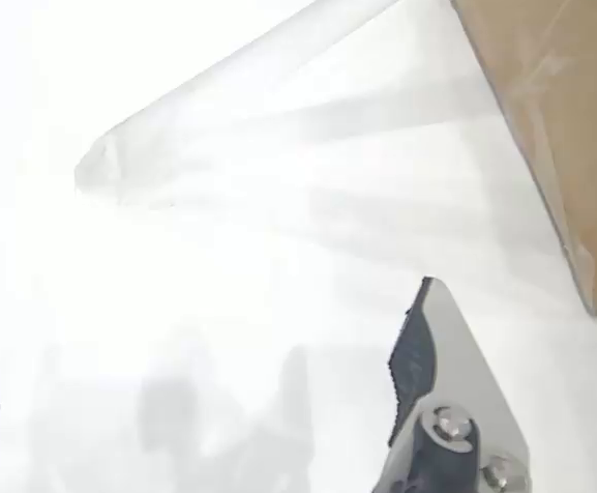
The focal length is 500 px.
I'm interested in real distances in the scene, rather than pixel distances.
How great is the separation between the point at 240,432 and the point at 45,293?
0.12 m

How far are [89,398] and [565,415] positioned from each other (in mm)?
202

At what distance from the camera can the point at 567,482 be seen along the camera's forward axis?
0.707ft

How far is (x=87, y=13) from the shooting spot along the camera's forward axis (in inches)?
12.69

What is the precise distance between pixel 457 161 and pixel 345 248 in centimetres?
7.8

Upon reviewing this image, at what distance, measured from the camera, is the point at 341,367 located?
22.9cm

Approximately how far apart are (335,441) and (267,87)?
0.20 meters

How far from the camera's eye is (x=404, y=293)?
24.7 cm

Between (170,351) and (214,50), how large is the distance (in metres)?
0.19

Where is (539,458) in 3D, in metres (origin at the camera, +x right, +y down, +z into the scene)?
(0.095, 0.085, 0.219)

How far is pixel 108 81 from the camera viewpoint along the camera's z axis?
29.6cm

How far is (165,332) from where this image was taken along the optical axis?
22.8 centimetres

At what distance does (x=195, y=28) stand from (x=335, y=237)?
0.563 ft

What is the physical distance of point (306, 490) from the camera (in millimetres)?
205

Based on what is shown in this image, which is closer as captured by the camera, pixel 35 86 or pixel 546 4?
pixel 546 4

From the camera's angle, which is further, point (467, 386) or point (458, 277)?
point (458, 277)

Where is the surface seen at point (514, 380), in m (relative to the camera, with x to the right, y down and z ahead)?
(0.090, 0.057, 0.233)

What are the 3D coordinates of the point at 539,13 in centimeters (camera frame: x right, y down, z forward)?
(10.9, -10.7, 25.5)

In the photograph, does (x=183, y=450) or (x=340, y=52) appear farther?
(x=340, y=52)

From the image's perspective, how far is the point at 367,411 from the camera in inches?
8.72

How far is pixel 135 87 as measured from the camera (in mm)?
295

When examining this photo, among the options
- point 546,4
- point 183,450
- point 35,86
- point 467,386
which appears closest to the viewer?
point 467,386

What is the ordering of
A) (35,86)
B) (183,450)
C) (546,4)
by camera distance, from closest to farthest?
1. (183,450)
2. (546,4)
3. (35,86)
